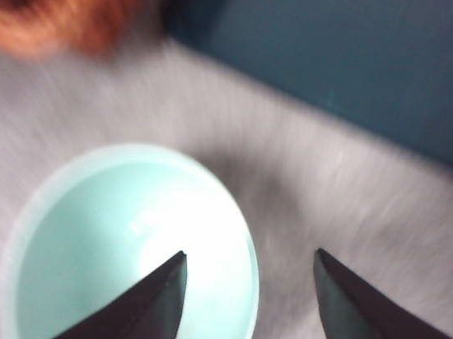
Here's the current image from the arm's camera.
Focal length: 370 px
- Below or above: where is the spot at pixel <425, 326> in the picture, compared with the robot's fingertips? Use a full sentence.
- The spot at pixel <425, 326> appears below the robot's fingertips in the picture.
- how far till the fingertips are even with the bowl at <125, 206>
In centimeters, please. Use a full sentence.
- The gripper's remaining advance to be level with the bowl at <125, 206> is 8.4 cm.
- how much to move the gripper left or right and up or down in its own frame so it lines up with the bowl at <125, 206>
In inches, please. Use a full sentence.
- In gripper coordinates, pointing the fingers straight at the bowl at <125, 206> calls for a shift of 2.7 in to the left and 0.8 in down.
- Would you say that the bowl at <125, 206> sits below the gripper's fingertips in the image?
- No.
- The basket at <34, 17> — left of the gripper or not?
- yes
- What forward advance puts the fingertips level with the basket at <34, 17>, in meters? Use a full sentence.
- Depth-wise, along the approach, the basket at <34, 17> lies in front of the fingers by 0.106 m.
